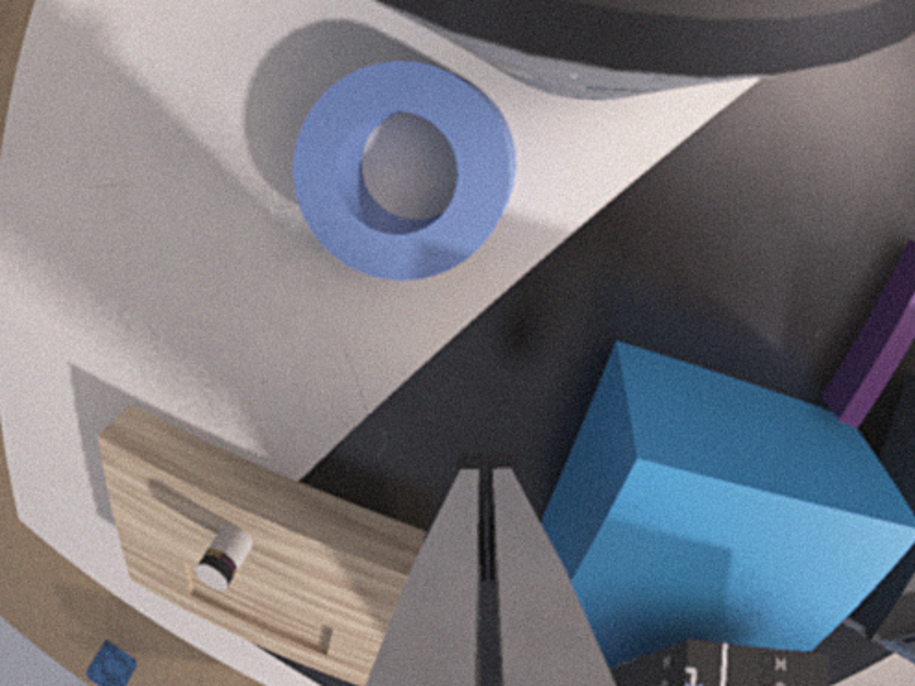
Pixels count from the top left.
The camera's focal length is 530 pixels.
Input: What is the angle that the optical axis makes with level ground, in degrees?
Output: 63
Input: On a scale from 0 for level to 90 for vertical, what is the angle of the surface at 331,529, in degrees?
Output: 90
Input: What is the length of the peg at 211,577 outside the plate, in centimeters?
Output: 2.3
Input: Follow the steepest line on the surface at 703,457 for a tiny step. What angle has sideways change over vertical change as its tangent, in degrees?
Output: 0
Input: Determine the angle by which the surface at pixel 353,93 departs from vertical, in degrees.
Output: 90
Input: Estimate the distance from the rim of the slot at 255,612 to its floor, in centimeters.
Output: 0.4
